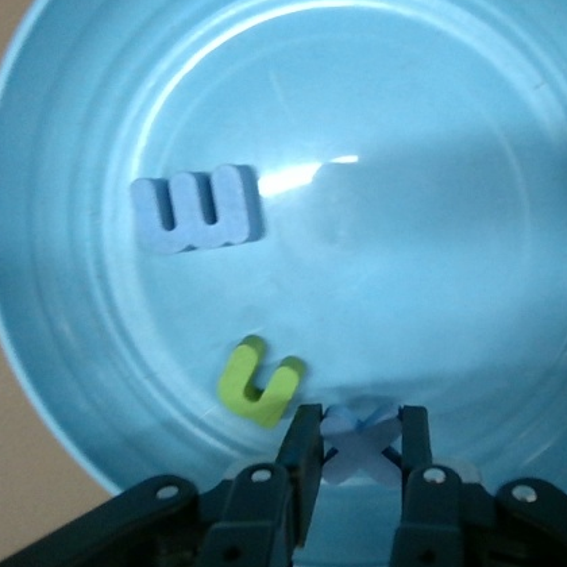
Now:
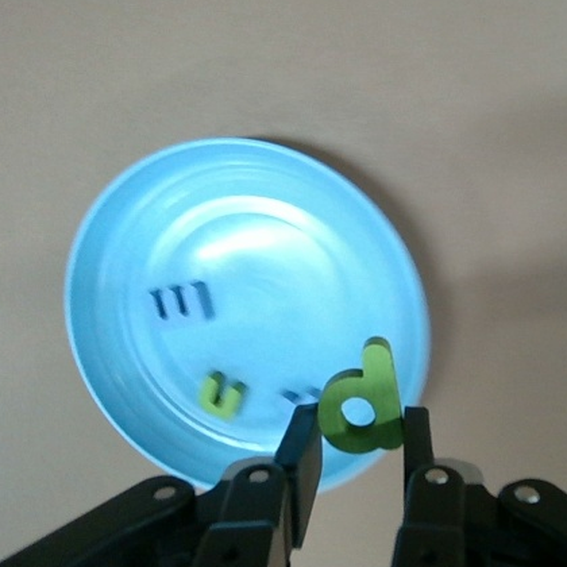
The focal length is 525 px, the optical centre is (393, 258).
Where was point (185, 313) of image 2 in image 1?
[211, 219]
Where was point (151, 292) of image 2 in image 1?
[151, 179]
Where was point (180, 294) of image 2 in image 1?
[205, 184]
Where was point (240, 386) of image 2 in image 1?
[298, 366]
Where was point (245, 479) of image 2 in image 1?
on the gripper
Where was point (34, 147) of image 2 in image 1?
out of view
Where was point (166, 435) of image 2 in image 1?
[150, 450]
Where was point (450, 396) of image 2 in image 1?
out of view
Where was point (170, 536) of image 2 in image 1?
on the gripper
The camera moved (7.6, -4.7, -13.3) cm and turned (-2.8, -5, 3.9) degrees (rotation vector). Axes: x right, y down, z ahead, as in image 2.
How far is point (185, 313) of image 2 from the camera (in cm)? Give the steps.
Same point in image 1: (211, 219)
Lens distortion: small
Without the rotation = (211, 219) rotated by (2.8, 5, -3.9) degrees = (257, 205)
Disparity in y = 205 - 313 = -108 px
Pixels from centre = 205 - 258 = -53 px
Depth = (focal length · move down - pixels from centre · move ahead) / disparity = (525 · (-4.7) - (-53) · (-13.3)) / (-108) = (-2467.5 - 704.9) / (-108) = -3172.4 / (-108) = 29.4 cm
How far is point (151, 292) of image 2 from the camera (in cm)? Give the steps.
Same point in image 1: (151, 179)
Lens distortion: small
Without the rotation = (151, 179) rotated by (2.8, 5, -3.9) degrees = (197, 171)
Disparity in y = 171 - 292 = -121 px
Pixels from centre = 171 - 258 = -87 px
Depth = (focal length · move down - pixels from centre · move ahead) / disparity = (525 · (-4.7) - (-87) · (-13.3)) / (-121) = (-2467.5 - 1157.1) / (-121) = -3624.6 / (-121) = 30.0 cm
